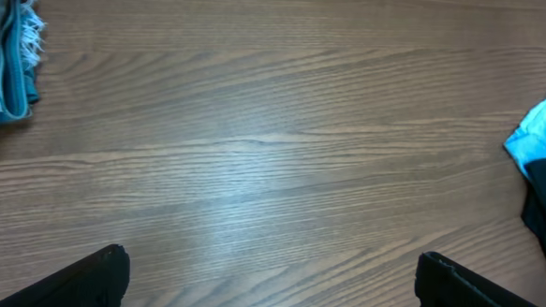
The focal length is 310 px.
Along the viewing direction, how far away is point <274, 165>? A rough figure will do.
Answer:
38cm
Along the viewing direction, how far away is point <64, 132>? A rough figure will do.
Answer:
33cm
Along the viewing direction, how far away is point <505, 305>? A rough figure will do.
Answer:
6cm
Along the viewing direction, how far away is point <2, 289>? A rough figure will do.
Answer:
29cm
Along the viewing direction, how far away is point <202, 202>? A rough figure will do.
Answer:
35cm
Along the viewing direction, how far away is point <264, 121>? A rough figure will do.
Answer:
40cm
